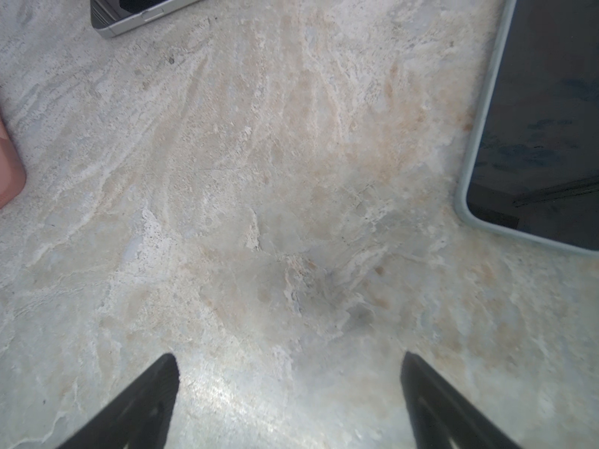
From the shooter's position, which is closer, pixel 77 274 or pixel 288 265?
pixel 288 265

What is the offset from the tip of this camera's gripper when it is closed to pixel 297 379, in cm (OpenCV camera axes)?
(0.3, 3.5, 5.4)

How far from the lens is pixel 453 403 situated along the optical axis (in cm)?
6.8

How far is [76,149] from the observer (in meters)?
0.190

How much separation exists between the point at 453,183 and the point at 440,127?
0.032 meters

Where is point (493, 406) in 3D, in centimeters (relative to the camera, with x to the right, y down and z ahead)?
(10.1, 8.8, 13.4)

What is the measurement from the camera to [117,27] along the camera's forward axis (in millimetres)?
192

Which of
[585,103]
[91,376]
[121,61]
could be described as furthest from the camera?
[121,61]

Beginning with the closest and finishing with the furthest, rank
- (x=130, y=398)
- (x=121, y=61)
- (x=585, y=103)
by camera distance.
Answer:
(x=130, y=398) < (x=585, y=103) < (x=121, y=61)

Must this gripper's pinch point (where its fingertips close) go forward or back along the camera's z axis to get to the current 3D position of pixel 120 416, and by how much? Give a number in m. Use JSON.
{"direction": "back", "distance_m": 0.031}

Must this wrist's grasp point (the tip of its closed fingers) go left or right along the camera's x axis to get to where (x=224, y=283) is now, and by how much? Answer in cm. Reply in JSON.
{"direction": "left", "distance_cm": 4.4}

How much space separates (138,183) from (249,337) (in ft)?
0.421

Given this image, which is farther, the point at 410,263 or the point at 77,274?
the point at 77,274

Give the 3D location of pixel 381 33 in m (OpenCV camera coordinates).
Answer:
(0.052, -0.115, 0.164)

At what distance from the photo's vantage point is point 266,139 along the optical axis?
16.8 cm

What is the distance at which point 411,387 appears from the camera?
0.088m

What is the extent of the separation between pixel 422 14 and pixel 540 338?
187 millimetres

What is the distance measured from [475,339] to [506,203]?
69 millimetres

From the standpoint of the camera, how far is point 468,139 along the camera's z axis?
0.492 feet

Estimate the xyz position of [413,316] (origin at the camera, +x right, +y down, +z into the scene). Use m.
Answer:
(0.064, 0.048, 0.144)

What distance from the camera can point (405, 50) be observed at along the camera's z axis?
161mm

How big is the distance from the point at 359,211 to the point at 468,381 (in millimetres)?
102

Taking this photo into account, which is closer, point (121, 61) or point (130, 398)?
point (130, 398)

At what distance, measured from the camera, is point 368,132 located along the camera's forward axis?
15.9cm

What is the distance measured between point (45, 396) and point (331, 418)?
200mm

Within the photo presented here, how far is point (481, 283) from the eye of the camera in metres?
0.141

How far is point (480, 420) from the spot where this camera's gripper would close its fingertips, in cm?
5.8
